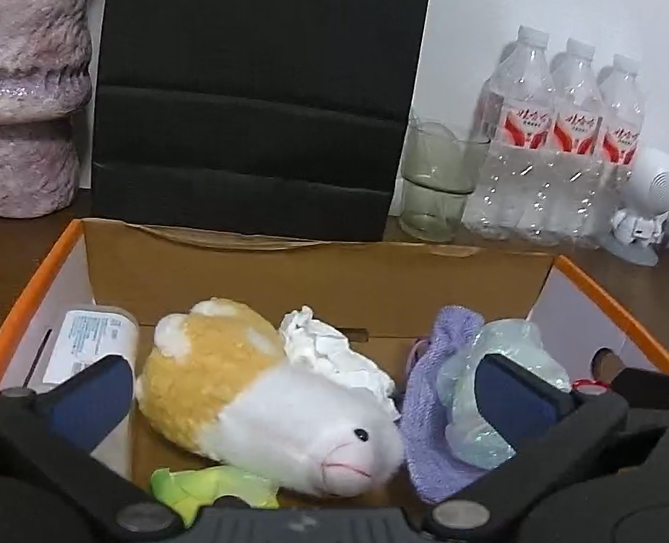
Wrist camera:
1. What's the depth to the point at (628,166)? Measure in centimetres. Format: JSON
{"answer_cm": 54}
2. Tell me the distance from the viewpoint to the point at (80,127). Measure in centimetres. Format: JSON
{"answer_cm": 46}
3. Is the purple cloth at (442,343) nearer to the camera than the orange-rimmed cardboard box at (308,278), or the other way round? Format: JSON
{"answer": "purple cloth"}
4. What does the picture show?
A gripper reaches toward an open cardboard box holding a plush animal, crumpled white paper, a purple cloth and other items, with bottles and a glass behind it.
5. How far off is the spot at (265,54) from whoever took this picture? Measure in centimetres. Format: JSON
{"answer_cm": 39}
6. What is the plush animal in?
The plush animal is in an open cardboard box.
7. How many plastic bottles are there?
There are three plastic bottles.
